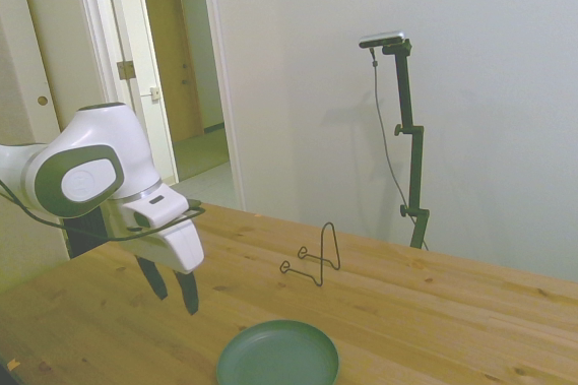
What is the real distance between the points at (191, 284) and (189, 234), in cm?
10.4
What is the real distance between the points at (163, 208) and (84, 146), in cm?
13.1
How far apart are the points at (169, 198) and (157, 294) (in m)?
0.213
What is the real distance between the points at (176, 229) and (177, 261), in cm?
5.0
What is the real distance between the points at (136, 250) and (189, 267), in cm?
13.6
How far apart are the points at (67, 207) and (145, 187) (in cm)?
11.2
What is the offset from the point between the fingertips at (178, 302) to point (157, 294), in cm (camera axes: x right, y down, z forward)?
-3.8, -0.7, 1.8
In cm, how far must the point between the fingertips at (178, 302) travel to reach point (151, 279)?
5.9
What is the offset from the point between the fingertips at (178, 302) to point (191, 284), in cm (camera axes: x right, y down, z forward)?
3.0, -4.5, -5.1
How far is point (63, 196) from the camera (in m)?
0.479
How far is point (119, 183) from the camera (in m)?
0.528
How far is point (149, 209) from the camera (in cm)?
55.0
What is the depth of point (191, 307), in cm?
62.5
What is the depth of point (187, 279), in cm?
60.7
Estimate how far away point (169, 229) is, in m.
0.549
